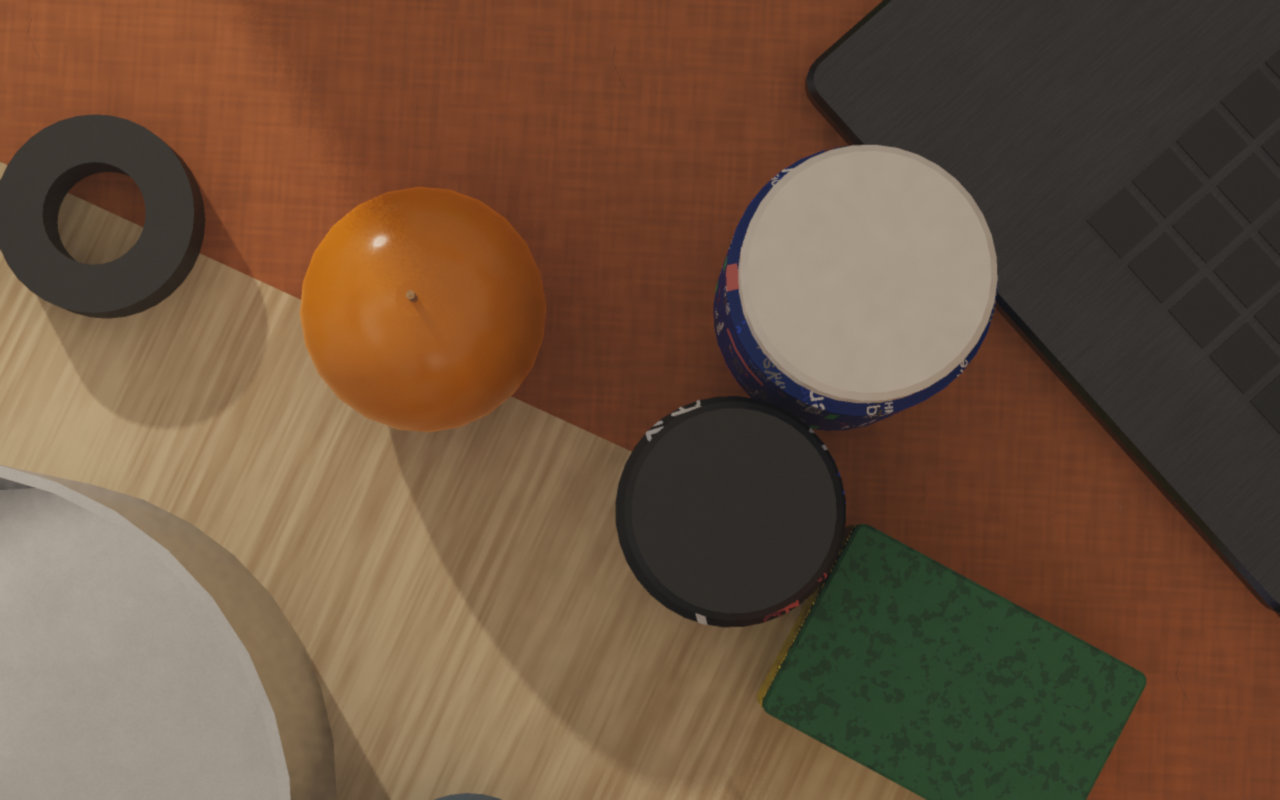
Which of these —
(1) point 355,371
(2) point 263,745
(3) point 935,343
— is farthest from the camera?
(2) point 263,745

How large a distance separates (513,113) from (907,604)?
0.200 m

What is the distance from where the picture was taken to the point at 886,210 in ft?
2.008

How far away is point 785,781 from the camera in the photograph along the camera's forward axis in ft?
2.358

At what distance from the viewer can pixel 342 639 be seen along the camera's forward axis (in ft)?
2.363

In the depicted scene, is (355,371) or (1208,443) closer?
(355,371)

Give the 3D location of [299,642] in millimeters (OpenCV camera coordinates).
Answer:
(-107, 76, 715)

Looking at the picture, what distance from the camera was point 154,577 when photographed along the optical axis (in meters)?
0.717

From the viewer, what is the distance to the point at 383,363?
66.2 cm

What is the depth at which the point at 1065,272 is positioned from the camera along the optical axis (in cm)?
71.7

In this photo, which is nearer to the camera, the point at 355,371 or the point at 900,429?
the point at 355,371

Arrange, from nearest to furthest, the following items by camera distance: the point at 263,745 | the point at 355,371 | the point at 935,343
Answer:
the point at 935,343, the point at 355,371, the point at 263,745

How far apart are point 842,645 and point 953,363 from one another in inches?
4.52

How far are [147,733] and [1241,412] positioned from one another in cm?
35.7

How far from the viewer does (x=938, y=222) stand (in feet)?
2.007

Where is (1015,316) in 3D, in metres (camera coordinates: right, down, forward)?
(0.118, -0.026, 0.717)

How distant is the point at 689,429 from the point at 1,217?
236mm

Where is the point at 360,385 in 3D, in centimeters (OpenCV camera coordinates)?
(-8.2, -0.4, 66.9)

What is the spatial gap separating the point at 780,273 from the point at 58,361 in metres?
0.251

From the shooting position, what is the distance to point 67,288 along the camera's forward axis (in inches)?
27.85

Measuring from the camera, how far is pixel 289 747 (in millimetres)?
618

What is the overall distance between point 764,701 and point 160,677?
0.190m
